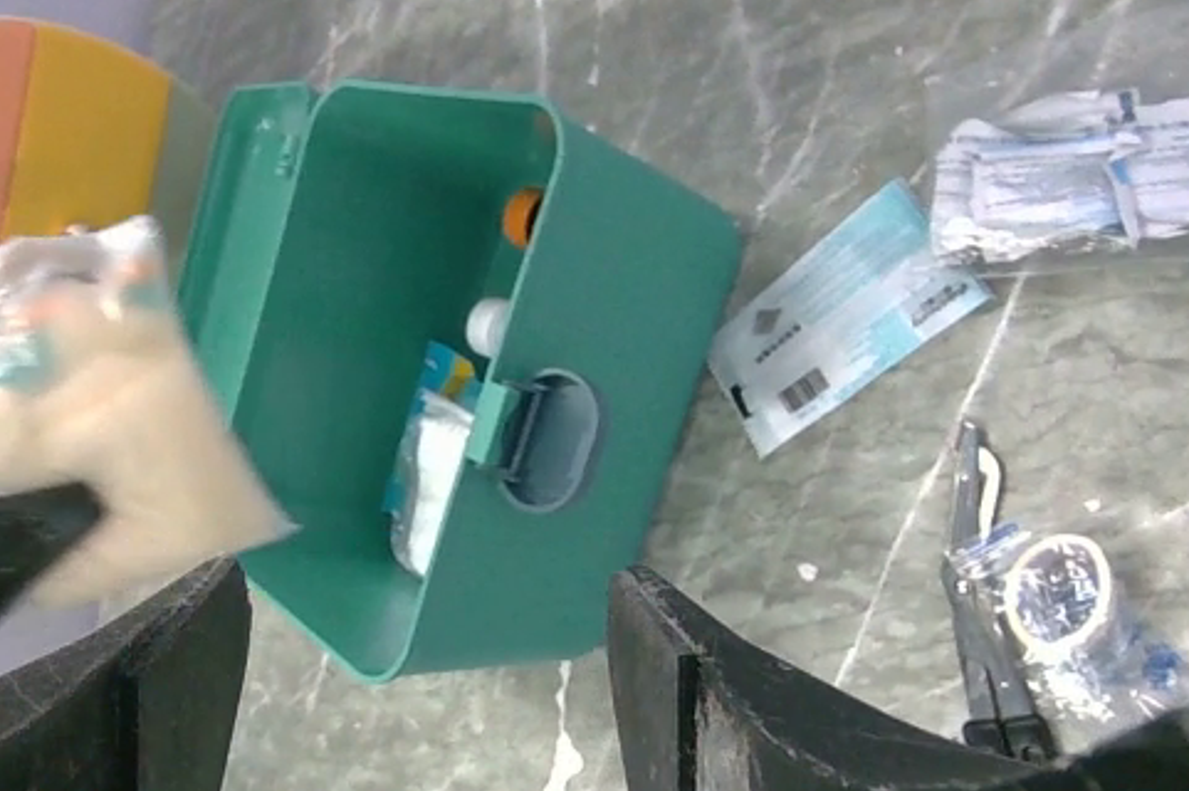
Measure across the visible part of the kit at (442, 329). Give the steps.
Physical size ≈ 21.5 cm
Opposite edges: (352, 670), (505, 95)
Size in pixels = sqrt((505 - 352)^2 + (670 - 95)^2) = 595 px
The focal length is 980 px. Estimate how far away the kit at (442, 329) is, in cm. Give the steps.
Distance from the camera = focal length * physical size / size in pixels = 980 * 21.5 / 595 = 35.4 cm
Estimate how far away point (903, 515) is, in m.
0.345
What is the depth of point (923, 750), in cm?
7.2
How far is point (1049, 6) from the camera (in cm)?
32.6
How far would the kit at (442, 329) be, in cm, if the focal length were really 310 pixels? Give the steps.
Distance from the camera = focal length * physical size / size in pixels = 310 * 21.5 / 595 = 11.2 cm
